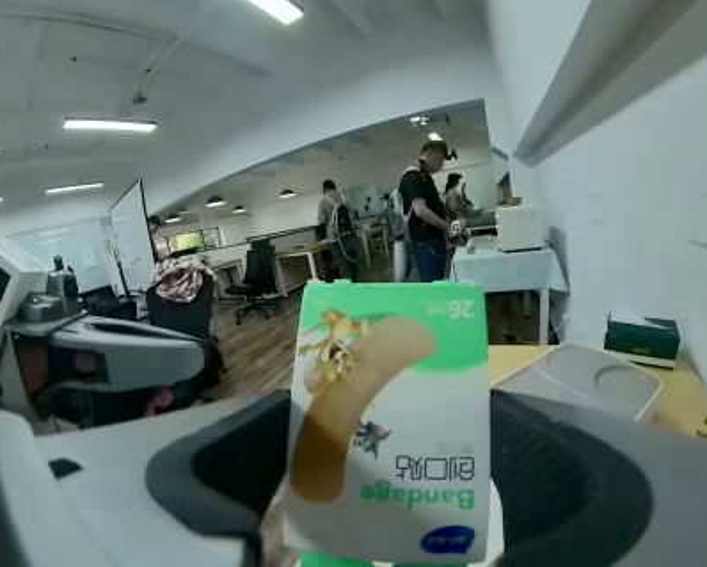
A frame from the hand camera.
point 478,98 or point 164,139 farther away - point 164,139
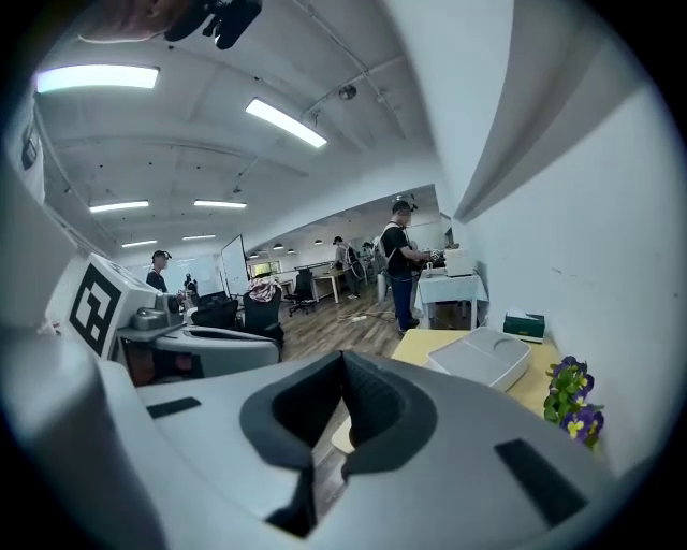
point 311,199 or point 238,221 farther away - point 238,221
